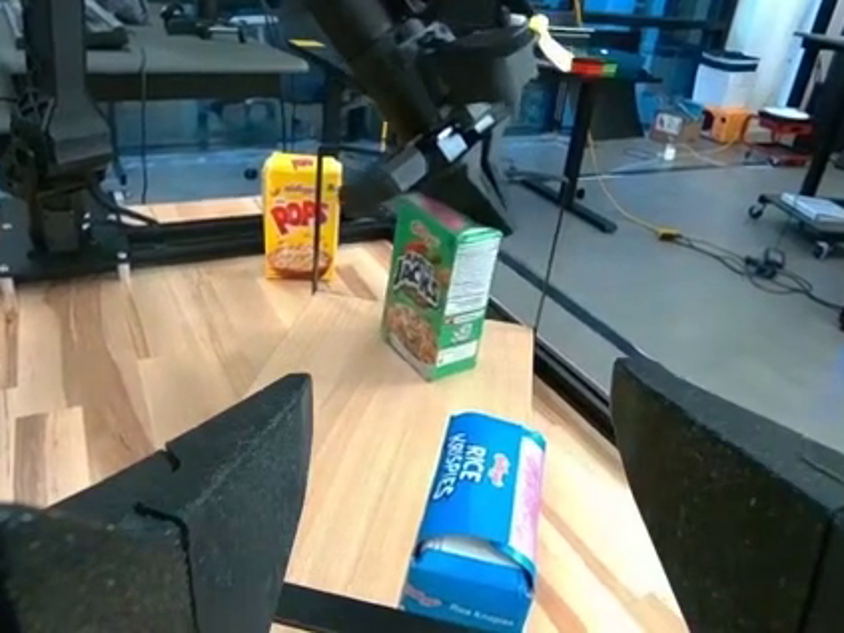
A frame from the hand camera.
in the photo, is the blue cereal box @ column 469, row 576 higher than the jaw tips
no
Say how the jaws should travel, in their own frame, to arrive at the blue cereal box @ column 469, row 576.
0.8 centimetres right / 8.8 centimetres down / 4.5 centimetres forward
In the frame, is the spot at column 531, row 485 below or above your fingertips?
below
